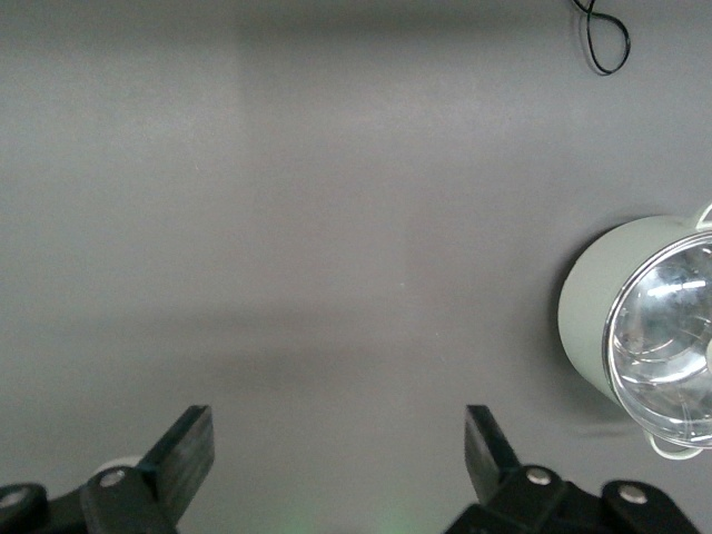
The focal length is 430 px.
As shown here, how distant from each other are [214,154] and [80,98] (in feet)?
0.59

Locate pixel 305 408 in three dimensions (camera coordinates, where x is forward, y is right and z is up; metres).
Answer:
(0.617, -0.077, -0.201)

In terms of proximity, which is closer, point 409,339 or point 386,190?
point 386,190

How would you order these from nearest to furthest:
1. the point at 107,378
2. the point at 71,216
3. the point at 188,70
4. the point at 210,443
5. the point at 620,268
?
the point at 210,443 → the point at 620,268 → the point at 188,70 → the point at 71,216 → the point at 107,378

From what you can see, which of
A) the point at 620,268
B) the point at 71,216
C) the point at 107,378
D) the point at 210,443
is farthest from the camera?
the point at 107,378

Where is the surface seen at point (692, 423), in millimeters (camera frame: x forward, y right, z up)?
(491, 384, -178)

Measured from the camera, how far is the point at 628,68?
1.724ft

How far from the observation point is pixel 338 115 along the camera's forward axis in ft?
1.77

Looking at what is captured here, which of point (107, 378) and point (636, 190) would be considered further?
point (107, 378)

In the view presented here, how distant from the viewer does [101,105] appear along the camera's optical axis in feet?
1.77

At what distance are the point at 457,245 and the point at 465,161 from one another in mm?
108

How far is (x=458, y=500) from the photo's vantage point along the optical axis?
64.4 cm

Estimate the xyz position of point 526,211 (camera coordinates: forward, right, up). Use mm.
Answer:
(560, 219, 74)

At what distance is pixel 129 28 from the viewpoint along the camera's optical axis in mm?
521

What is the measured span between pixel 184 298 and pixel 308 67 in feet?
1.13

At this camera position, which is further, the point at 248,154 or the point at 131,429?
the point at 131,429

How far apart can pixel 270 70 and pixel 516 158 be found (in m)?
0.33

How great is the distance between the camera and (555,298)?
1.912 ft

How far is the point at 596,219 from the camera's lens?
1.840ft

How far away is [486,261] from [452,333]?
0.11 meters

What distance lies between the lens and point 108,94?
53.6 cm

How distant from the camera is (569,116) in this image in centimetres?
53.7

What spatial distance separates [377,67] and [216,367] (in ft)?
1.49
